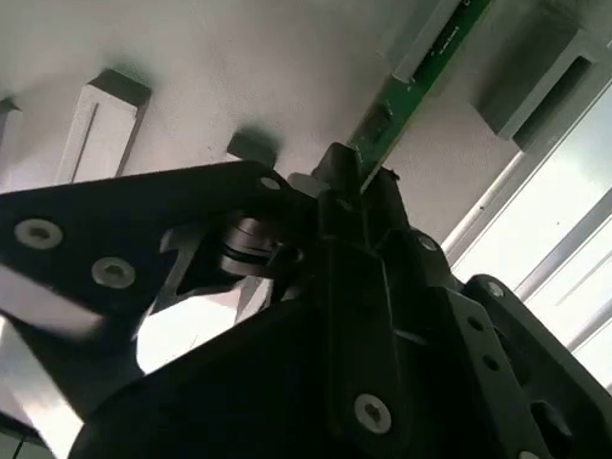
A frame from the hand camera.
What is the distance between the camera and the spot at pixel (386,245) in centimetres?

12.9 centimetres

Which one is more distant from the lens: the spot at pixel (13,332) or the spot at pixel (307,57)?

The spot at pixel (307,57)

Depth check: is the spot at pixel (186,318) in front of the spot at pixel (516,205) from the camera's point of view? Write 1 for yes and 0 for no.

0

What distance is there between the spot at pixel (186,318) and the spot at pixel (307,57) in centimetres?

13.5 centimetres

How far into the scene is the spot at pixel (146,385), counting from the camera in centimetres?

6.6 centimetres

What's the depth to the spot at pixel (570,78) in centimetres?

12.9 centimetres

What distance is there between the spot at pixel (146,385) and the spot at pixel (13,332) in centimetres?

2.2 centimetres

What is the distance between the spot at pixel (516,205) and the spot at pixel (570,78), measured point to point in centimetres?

6.5 centimetres

